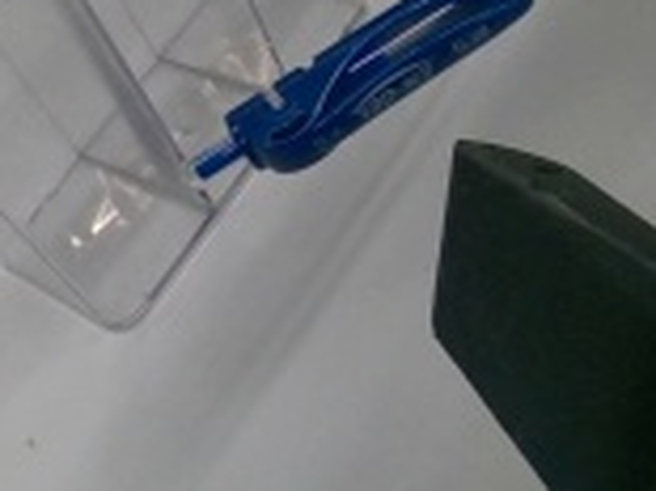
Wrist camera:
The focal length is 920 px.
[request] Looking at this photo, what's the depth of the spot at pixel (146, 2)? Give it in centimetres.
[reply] ~20.2cm
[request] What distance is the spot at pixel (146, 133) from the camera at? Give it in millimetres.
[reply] ~219mm
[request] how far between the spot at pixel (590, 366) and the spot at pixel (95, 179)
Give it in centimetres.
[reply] ~15.0cm
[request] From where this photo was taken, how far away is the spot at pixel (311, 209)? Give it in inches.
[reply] ~9.9in
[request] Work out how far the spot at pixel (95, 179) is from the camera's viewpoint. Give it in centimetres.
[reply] ~21.1cm
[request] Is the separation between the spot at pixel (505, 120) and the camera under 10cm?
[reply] no
